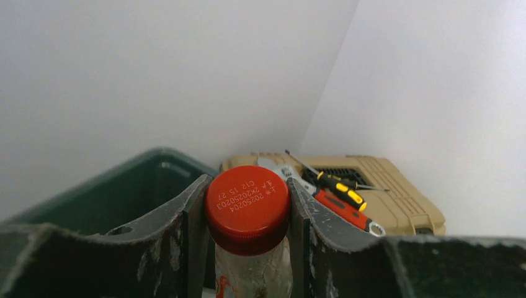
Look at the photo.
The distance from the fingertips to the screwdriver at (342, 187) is 38 cm.
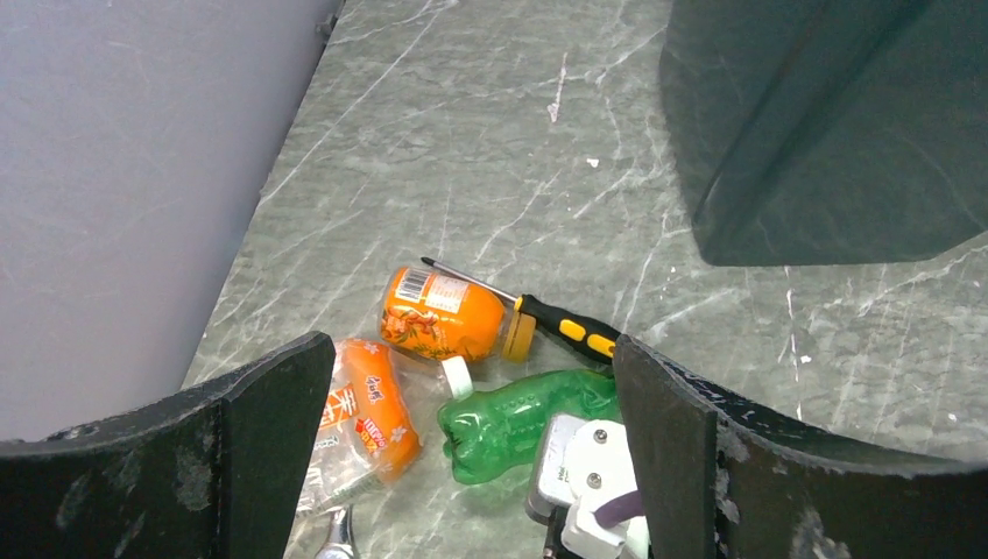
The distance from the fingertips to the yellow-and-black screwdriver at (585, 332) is 26 cm.
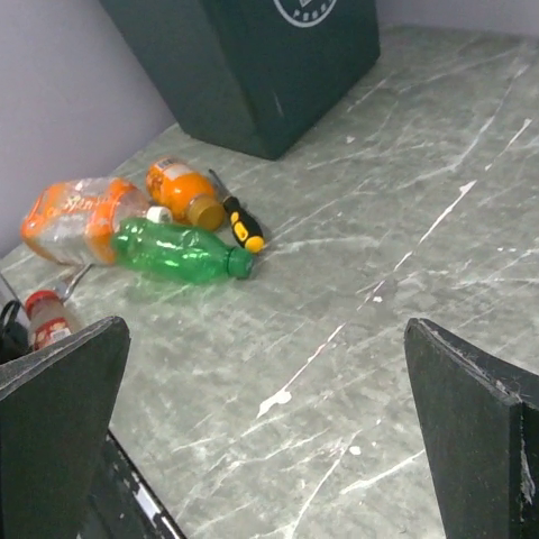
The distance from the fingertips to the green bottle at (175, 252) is 40 cm.
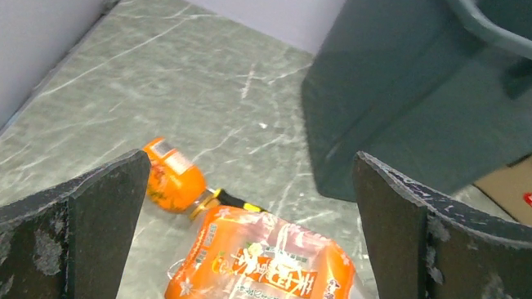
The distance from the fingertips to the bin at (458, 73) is 28 cm.
